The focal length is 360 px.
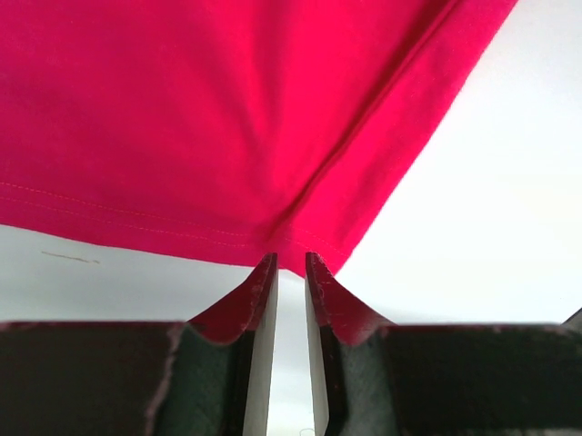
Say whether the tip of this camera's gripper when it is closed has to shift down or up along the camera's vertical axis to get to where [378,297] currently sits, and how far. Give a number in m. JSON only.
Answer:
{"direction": "down", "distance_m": 0.028}

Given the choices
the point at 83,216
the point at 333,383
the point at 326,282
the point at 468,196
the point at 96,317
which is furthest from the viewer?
the point at 96,317

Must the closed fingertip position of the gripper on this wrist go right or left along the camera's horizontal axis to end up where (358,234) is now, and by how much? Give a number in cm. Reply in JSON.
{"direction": "right", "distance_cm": 3.2}

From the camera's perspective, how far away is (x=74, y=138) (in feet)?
0.450

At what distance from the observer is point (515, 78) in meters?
0.144

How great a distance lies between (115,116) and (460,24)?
0.424 ft

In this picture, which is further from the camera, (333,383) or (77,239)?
(77,239)

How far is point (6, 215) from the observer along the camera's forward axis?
151mm

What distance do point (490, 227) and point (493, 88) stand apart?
77 mm

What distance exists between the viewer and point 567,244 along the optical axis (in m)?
0.205

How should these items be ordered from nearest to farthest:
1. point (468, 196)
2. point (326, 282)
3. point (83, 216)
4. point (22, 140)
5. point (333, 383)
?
point (333, 383)
point (326, 282)
point (22, 140)
point (83, 216)
point (468, 196)

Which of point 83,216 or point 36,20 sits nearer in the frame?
point 36,20

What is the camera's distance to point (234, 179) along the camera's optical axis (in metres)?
0.153

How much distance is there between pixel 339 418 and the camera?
0.203 ft

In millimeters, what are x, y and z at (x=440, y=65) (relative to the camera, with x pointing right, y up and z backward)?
(53, 56, -128)

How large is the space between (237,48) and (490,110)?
108 millimetres

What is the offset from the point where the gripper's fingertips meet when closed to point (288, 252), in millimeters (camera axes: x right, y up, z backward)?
(-1, 3, -20)

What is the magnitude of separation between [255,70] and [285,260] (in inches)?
3.41

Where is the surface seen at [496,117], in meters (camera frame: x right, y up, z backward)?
(0.088, 0.045, -0.153)

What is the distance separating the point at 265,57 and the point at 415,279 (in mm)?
147

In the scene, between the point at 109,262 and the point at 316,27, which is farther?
the point at 109,262

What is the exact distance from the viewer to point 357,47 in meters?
0.127

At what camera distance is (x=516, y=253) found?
0.670ft

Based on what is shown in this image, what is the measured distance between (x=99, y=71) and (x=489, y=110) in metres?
0.155

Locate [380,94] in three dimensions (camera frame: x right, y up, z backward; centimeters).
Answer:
(3.3, 4.9, -13.6)

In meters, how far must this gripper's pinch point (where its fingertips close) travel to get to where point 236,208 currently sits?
0.035

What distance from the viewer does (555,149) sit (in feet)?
0.544
